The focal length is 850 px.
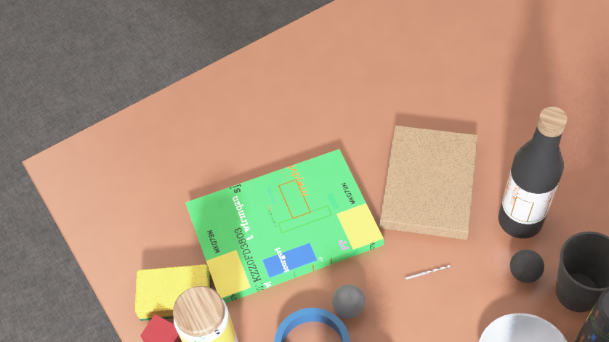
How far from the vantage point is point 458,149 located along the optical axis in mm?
1180

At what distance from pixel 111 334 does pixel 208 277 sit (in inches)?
40.41

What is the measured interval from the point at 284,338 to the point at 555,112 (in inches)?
16.87

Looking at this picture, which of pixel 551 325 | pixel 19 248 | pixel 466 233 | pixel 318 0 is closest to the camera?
pixel 551 325

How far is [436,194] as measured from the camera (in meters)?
1.14

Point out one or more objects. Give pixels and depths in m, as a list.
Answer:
- box (429, 182): 1.154 m
- sponge (166, 288): 1.081 m
- bottle (534, 177): 1.005 m
- block (162, 336): 1.031 m

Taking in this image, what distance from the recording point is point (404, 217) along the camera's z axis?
44.36 inches

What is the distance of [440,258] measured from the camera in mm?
1115

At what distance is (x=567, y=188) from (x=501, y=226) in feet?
0.37

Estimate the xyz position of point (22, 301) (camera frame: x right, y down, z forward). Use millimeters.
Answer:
(-697, 324, 2099)

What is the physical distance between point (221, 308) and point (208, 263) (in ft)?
0.57

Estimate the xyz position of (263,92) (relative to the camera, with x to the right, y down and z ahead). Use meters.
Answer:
(-0.062, -0.119, 1.282)

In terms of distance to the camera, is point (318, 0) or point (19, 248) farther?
point (318, 0)

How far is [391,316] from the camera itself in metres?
1.07

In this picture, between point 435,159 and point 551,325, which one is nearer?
point 551,325

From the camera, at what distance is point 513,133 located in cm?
121.6

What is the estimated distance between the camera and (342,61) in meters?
1.31

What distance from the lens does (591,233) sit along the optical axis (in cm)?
102.3
